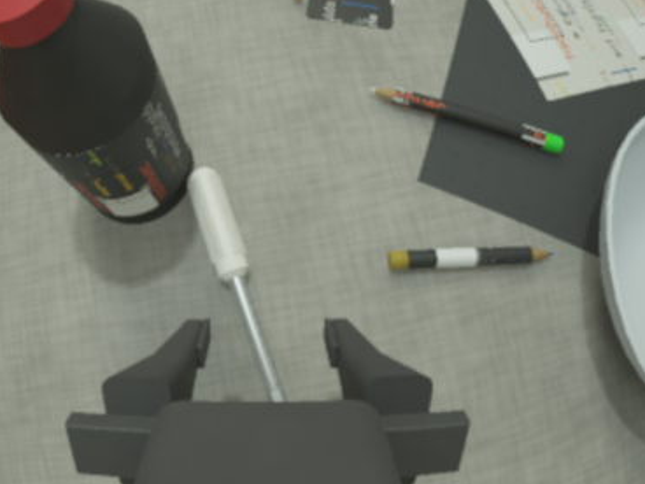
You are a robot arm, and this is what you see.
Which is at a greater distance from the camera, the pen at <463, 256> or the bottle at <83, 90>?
Looks like the pen.

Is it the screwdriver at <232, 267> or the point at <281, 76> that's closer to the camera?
It's the screwdriver at <232, 267>.

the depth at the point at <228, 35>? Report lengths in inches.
Close to 11.2 in.

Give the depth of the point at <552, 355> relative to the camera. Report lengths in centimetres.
Roughly 25.0 cm.

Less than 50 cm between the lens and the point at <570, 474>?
yes

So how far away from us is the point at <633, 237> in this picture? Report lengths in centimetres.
Roughly 26.6 cm from the viewpoint.

